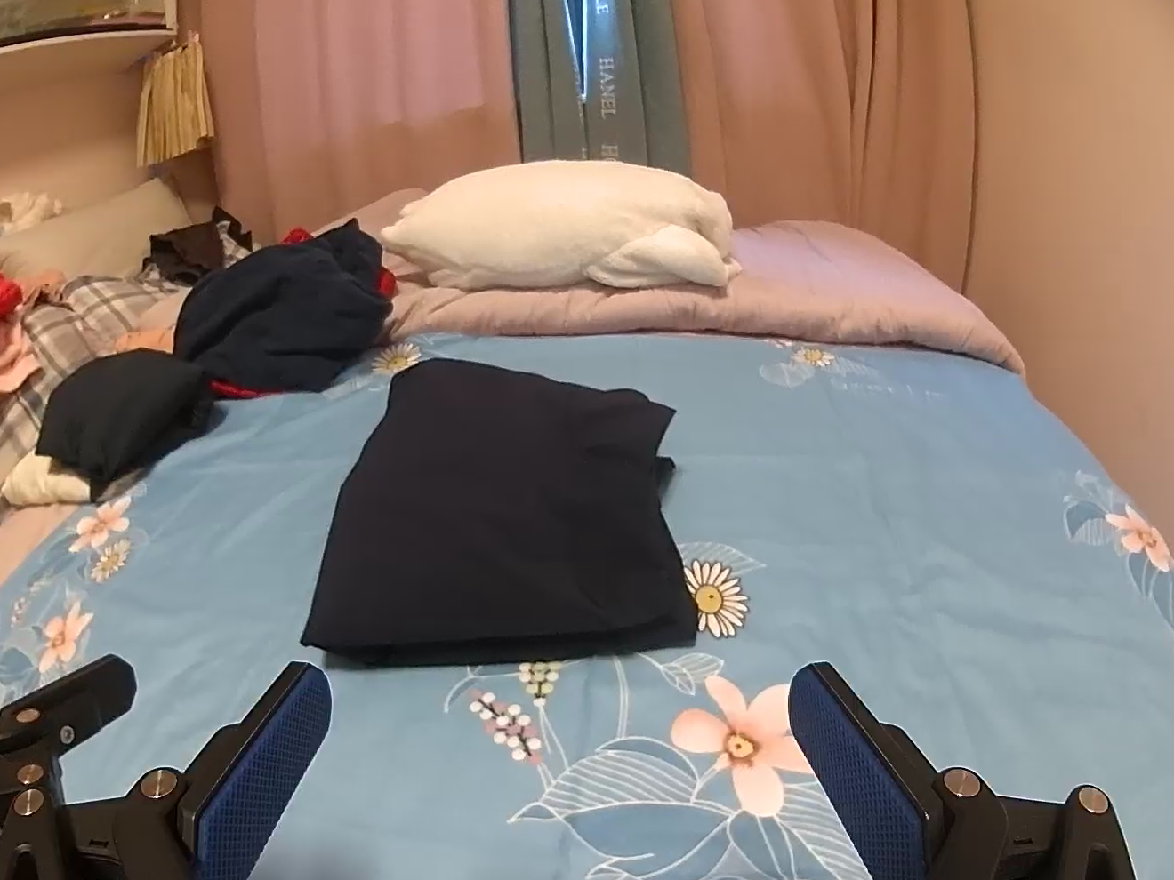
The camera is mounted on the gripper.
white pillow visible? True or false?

true

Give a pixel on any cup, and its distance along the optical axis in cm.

can't see any cup

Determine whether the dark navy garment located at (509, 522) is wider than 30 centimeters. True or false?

false

